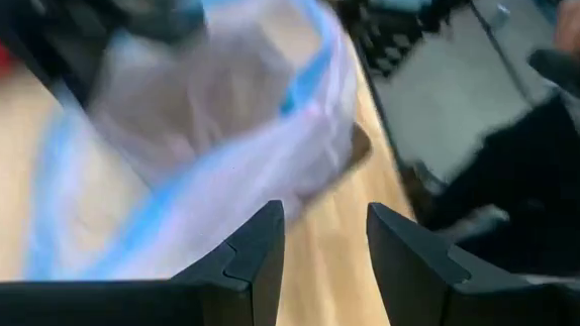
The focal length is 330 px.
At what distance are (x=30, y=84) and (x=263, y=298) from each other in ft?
1.892

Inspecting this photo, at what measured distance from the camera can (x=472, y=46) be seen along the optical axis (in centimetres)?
237.8

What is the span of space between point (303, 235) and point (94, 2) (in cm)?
39.2

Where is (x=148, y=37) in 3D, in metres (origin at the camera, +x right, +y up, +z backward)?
(-0.090, 0.080, -0.210)

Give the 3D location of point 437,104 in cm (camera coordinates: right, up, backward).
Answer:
(88.9, 35.4, -193.7)

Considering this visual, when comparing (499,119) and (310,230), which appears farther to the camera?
(499,119)

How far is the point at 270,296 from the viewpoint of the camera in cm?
7.9

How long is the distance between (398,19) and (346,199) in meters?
0.501

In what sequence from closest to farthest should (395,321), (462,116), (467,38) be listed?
(395,321) → (462,116) → (467,38)

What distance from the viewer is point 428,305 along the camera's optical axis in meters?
0.067

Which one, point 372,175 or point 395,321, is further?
point 372,175

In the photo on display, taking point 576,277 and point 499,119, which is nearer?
point 576,277

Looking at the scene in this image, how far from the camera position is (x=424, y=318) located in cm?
6.8

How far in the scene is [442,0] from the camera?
75.7 centimetres

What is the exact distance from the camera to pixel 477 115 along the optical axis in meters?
1.998

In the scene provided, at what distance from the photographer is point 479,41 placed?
8.016 feet

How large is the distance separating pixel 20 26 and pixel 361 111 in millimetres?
557

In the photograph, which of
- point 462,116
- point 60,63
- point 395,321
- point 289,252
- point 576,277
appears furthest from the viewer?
point 462,116

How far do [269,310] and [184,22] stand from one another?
186 millimetres

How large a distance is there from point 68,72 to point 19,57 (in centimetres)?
2.9

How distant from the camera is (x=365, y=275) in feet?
1.650

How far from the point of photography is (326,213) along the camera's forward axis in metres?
0.533

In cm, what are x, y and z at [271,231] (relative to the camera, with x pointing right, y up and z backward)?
(-0.5, -1.7, -8.1)
